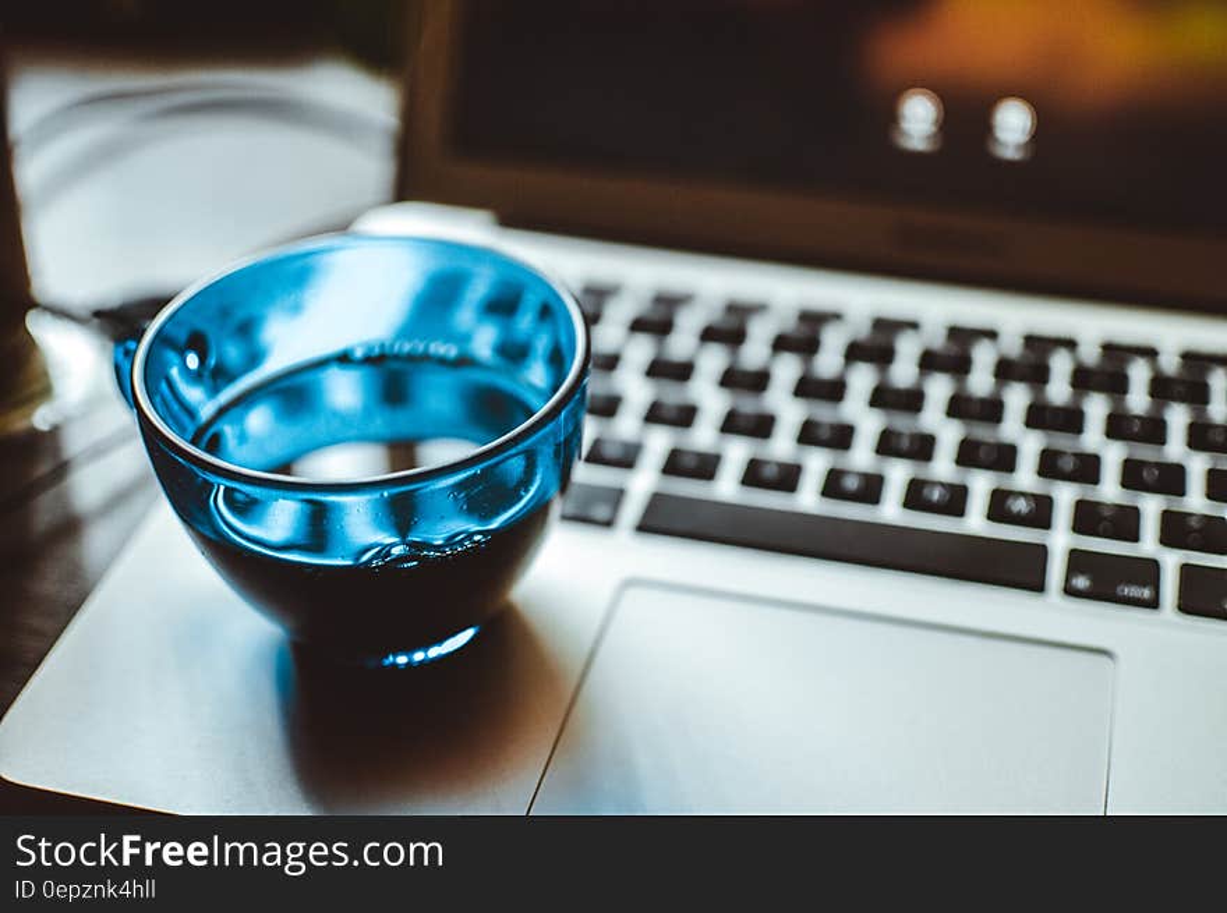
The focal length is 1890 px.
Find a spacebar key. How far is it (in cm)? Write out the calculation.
Pixel: (851, 541)
Opposite edges: (644, 510), (1046, 566)
Size in the image = sqrt((1046 - 644)^2 + (566 - 510)^2) = 406 px
Real size ≈ 9.0 cm
Depth = focal length * real size / size in the image = 1890 * 9.0 / 406 = 41.9 cm
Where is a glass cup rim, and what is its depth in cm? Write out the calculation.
Pixel: (386, 478)
Opposite edges: (135, 395), (587, 361)
Size in the image = sqrt((587 - 135)^2 + (395 - 361)^2) = 453 px
Real size ≈ 8.2 cm
Depth = focal length * real size / size in the image = 1890 * 8.2 / 453 = 34.2 cm
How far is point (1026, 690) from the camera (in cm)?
38.9
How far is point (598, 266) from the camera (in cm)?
51.6
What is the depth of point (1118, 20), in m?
0.478
